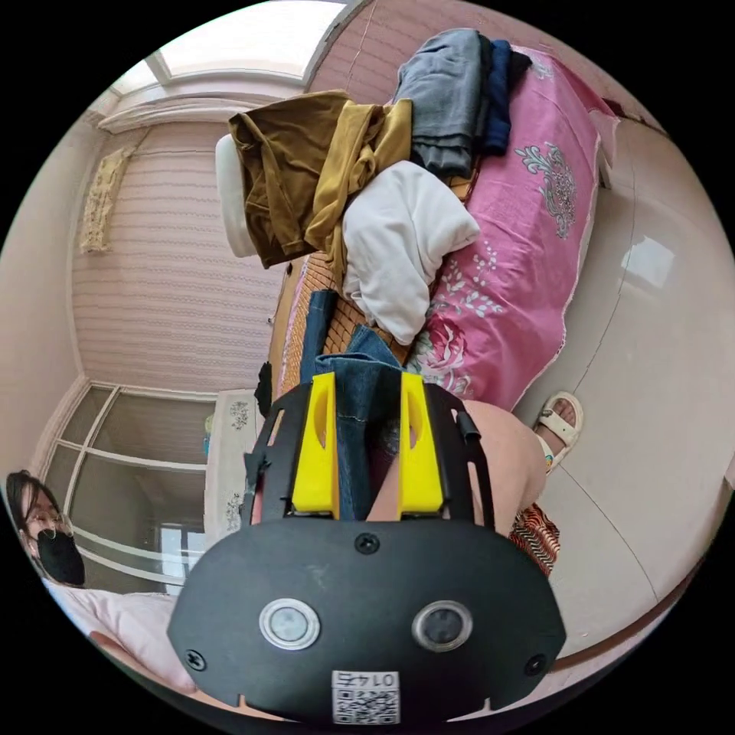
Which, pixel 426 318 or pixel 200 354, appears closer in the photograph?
pixel 426 318

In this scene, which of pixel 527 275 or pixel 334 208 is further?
pixel 334 208

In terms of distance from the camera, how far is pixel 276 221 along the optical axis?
1.000 feet

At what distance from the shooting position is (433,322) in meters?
0.213

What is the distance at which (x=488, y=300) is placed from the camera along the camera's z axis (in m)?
0.176

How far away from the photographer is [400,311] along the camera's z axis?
0.200m

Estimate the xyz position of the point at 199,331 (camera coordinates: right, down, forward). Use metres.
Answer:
(-1.659, -0.433, 1.691)

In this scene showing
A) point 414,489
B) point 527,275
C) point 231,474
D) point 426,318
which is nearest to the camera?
point 414,489

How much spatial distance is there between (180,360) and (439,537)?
257.5 centimetres

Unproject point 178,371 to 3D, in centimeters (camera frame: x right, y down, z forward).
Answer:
(-200.8, -3.9, 174.0)

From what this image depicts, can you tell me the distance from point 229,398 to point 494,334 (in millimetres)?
2472

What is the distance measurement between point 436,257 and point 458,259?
3.3 cm

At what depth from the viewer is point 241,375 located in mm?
2134

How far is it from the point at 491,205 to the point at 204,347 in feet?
7.959

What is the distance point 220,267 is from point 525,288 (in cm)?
219.4

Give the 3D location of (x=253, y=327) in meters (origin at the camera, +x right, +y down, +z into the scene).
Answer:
(-1.162, -0.485, 1.957)

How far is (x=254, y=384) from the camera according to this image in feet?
7.437

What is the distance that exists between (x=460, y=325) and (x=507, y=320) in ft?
0.153

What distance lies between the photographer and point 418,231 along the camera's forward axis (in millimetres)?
165

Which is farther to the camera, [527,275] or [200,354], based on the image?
[200,354]

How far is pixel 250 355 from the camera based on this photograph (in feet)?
6.838

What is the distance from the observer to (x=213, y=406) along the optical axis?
204.6cm

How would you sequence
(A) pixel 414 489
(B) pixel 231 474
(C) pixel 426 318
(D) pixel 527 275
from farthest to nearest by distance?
(B) pixel 231 474 → (C) pixel 426 318 → (D) pixel 527 275 → (A) pixel 414 489
